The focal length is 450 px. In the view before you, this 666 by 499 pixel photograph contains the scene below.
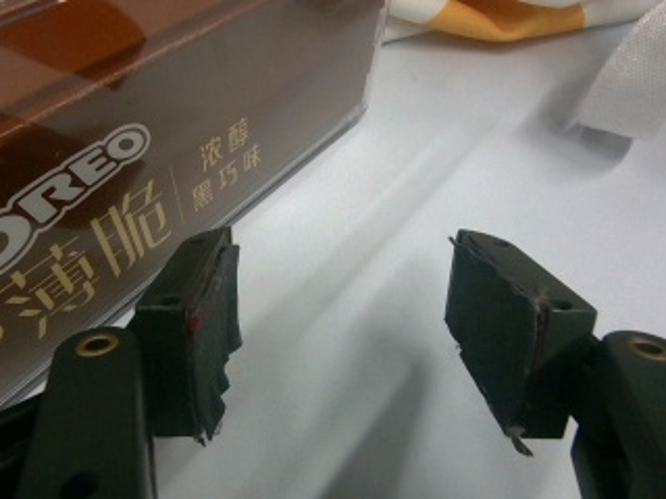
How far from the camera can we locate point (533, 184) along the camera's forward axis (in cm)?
16.2

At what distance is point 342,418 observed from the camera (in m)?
0.109

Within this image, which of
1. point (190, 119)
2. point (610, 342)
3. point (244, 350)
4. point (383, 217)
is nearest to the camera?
point (610, 342)

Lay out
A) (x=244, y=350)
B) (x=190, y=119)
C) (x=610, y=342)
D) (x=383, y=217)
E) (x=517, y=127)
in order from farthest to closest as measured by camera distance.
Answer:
(x=517, y=127) → (x=383, y=217) → (x=244, y=350) → (x=190, y=119) → (x=610, y=342)

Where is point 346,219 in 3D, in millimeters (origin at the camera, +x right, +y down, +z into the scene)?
(4, -9, 143)

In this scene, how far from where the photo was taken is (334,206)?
146 millimetres

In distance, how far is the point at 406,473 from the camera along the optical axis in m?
0.104

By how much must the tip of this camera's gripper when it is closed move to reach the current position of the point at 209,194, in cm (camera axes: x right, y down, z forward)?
(-3.3, -2.2, 0.0)

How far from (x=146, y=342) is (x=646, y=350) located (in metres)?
0.073

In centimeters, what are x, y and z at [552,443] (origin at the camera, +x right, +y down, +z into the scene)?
(5.0, 4.5, 10.7)

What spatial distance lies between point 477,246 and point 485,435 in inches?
2.02

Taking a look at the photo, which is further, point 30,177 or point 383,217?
point 383,217

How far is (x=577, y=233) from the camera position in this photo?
15.2 cm

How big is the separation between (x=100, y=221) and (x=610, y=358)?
0.091 metres

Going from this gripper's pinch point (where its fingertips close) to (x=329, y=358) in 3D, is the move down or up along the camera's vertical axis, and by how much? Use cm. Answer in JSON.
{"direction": "down", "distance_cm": 2.1}

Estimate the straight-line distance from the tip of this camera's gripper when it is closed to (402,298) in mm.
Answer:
25

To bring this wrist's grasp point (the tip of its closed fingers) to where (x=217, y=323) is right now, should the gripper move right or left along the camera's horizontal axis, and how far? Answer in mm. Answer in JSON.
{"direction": "left", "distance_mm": 22}

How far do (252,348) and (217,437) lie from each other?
2.3cm

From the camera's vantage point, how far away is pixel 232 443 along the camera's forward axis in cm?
10.2

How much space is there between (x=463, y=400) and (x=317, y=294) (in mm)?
46

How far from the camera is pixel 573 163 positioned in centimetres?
17.1

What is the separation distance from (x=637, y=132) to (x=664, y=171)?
2.8cm

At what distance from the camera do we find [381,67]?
188 millimetres

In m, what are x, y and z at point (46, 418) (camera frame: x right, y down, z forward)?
(-0.033, 0.020, 0.050)

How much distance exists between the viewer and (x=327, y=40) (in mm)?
122

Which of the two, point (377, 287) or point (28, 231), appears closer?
point (28, 231)

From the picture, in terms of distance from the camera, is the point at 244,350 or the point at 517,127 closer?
the point at 244,350
